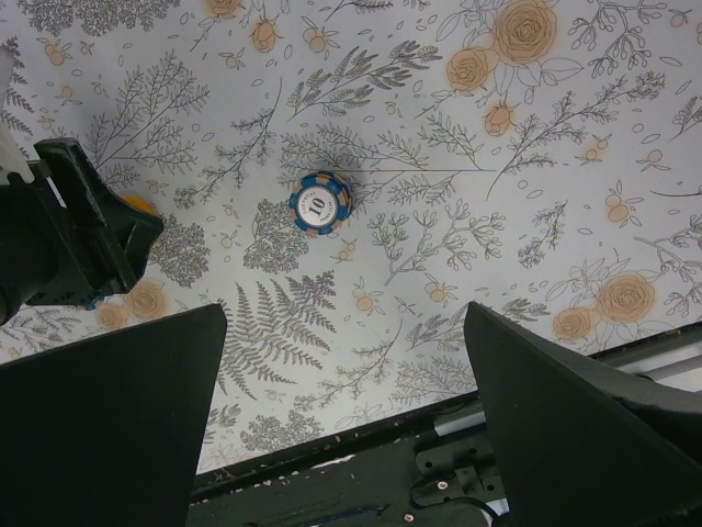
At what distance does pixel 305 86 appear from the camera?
0.305 metres

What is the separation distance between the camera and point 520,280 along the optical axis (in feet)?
1.062

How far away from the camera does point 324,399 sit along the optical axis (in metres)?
0.379

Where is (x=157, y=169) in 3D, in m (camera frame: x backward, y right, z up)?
(-0.339, -0.152, 0.076)

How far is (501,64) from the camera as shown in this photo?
11.17 inches

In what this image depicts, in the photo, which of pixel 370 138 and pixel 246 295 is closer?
pixel 370 138

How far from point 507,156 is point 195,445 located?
0.879 ft

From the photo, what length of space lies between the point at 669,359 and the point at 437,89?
0.267 metres

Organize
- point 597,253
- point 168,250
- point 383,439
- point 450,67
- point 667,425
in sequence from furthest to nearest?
point 383,439, point 168,250, point 597,253, point 450,67, point 667,425

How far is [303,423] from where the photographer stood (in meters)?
0.389

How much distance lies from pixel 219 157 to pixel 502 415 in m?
0.284

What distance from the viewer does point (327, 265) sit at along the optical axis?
13.48 inches

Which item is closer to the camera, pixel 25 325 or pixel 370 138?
pixel 370 138

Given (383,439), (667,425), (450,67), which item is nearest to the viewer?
(667,425)

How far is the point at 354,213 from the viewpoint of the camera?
327 mm

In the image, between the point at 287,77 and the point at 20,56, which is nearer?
the point at 287,77

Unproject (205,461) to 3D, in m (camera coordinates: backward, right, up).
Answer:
(-0.418, -0.141, -0.192)

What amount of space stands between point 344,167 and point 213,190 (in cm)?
10.7

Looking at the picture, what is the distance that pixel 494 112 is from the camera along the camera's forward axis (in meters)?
0.293

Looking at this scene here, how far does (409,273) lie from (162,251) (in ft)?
0.675

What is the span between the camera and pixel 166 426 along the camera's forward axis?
0.109 metres

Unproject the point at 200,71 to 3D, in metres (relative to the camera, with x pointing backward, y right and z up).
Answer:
(-0.313, -0.109, 0.142)

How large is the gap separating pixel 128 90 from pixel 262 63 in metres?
0.108
